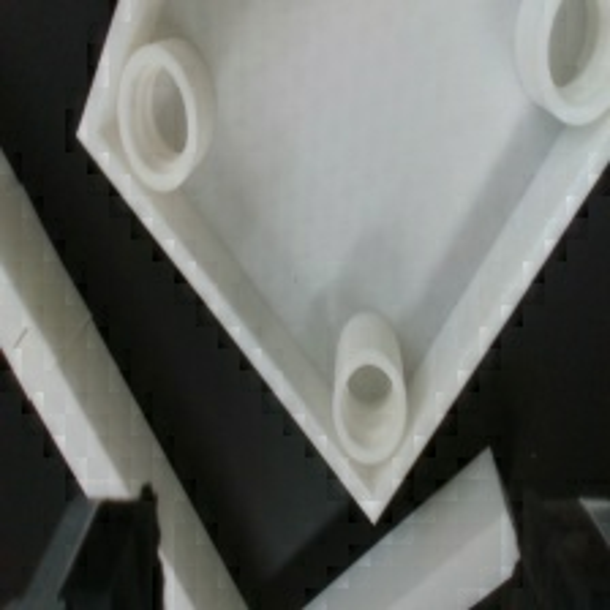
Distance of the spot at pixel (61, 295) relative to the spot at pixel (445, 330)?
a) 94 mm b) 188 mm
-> b)
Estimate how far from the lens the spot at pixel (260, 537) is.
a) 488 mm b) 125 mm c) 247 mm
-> c)
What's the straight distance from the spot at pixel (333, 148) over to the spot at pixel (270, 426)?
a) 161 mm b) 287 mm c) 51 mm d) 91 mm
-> d)
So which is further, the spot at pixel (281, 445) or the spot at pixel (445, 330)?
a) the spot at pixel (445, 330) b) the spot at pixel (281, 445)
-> b)
